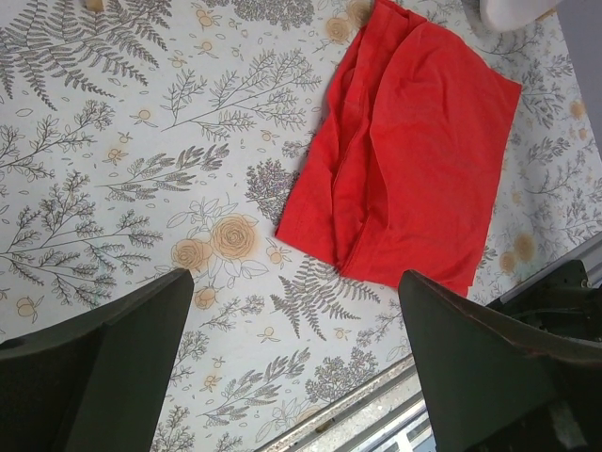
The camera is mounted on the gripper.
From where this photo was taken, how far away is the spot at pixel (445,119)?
42.1 cm.

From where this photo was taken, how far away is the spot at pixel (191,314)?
30.6 cm.

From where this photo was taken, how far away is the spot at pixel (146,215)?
29.8 cm.

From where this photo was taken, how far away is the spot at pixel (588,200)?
55.5 cm.

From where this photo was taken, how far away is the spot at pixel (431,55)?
41.4 cm.

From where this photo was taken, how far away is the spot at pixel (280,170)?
35.0 cm.

